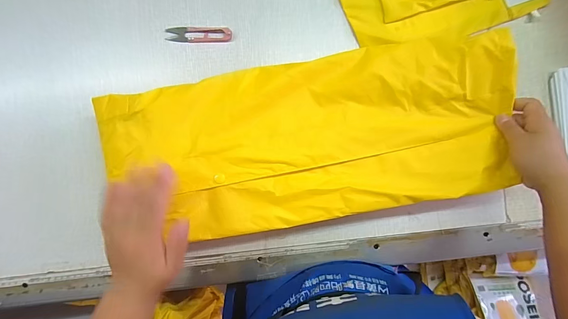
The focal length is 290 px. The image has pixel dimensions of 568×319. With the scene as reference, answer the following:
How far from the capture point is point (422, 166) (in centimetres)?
40.5

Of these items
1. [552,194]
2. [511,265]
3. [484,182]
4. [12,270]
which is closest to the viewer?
[552,194]

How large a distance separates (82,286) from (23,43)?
401mm

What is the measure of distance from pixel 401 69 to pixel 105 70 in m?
0.45

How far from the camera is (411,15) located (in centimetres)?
47.1

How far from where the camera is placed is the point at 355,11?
0.47 m

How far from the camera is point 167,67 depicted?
1.546ft

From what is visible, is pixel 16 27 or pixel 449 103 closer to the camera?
pixel 449 103

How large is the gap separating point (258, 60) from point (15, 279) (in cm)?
51.4

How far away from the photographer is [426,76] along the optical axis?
1.305ft

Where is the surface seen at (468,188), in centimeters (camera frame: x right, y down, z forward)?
(24.8, 3.9, 39.5)

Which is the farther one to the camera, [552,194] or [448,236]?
[448,236]

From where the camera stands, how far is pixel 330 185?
39.7cm

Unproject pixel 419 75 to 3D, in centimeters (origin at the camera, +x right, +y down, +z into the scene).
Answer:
(18.4, -11.4, 39.8)

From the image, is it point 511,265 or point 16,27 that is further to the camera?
point 511,265

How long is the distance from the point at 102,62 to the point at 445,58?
51.6 centimetres

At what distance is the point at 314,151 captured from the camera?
15.65 inches

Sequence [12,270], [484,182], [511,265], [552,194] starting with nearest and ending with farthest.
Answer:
[552,194], [484,182], [12,270], [511,265]

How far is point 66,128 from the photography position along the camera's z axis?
18.46 inches

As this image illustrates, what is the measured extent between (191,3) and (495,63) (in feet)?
1.49

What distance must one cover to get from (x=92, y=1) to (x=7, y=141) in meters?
0.26

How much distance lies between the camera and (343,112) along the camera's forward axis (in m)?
0.40

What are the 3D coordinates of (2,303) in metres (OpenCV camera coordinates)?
(-0.439, 0.224, 0.459)
